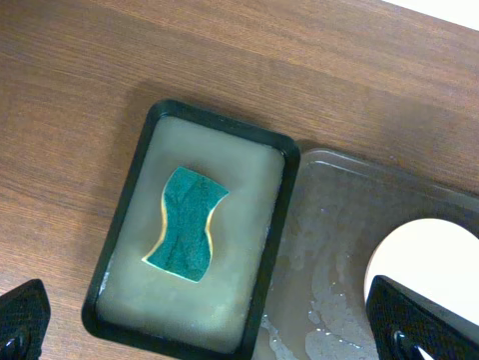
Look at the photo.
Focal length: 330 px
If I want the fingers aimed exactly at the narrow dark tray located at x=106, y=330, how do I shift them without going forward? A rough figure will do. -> Aligning the claw with the narrow dark tray located at x=106, y=330 in the gripper frame takes 11cm left and 23cm down.
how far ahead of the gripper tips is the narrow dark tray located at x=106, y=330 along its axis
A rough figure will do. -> In the gripper's forward direction, the gap from the tips to the narrow dark tray located at x=106, y=330 measures 17cm.
